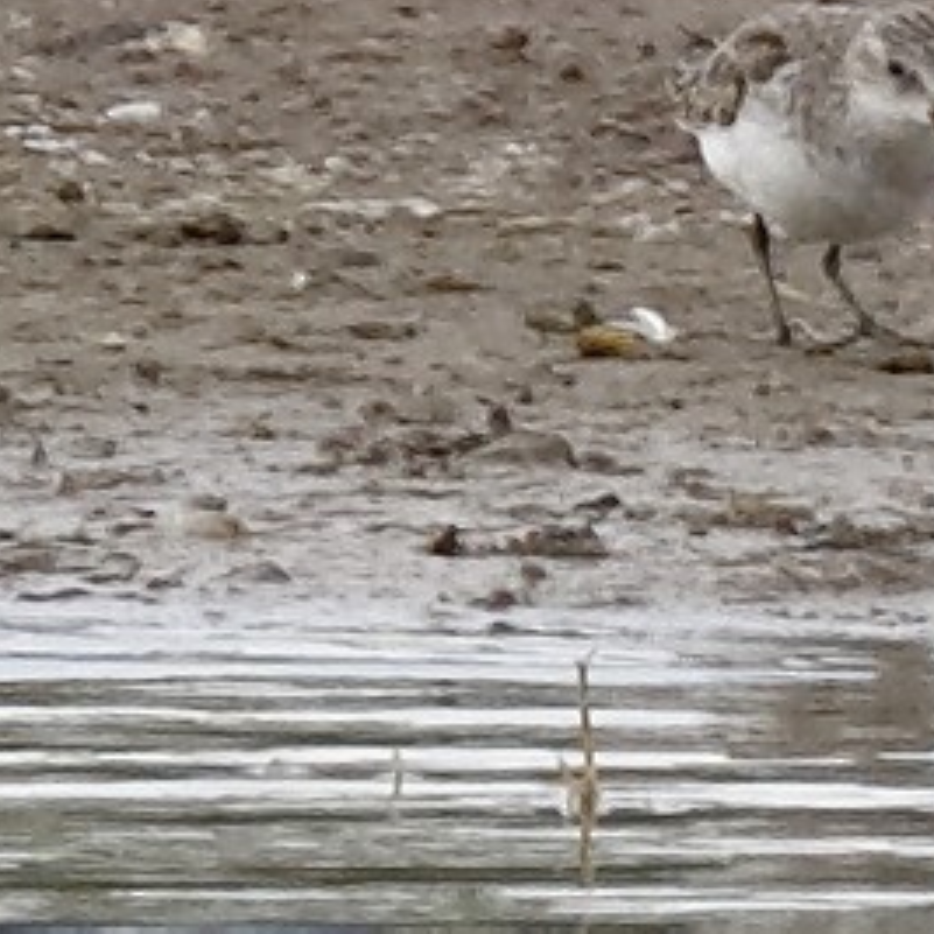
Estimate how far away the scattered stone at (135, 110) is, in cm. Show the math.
Opposite edges: (102, 113), (163, 113)
Actual span ≈ 13.8 cm
Span in pixels = 163 - 102 = 61 px
Focal length ≈ 5960 px
Distance from the camera = focal length * actual span / span in pixels = 5960 * 13.8 / 61 = 1348.3 cm
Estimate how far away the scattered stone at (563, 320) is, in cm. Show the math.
Opposite edges: (526, 326), (598, 313)
Actual span ≈ 14.9 cm
Span in pixels = sqrt((598 - 526)^2 + (326 - 313)^2) = 73 px
Distance from the camera = focal length * actual span / span in pixels = 5960 * 14.9 / 73 = 1216.5 cm
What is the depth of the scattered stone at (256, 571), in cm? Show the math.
Opposite edges: (220, 577), (292, 578)
Actual span ≈ 12.1 cm
Span in pixels = sqrt((292 - 220)^2 + (578 - 577)^2) = 72 px
Distance from the camera = focal length * actual span / span in pixels = 5960 * 12.1 / 72 = 1001.6 cm
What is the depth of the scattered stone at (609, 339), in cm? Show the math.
Opposite edges: (574, 344), (653, 346)
Actual span ≈ 15.9 cm
Span in pixels = sqrt((653 - 574)^2 + (346 - 344)^2) = 79 px
Distance from the camera = focal length * actual span / span in pixels = 5960 * 15.9 / 79 = 1199.5 cm
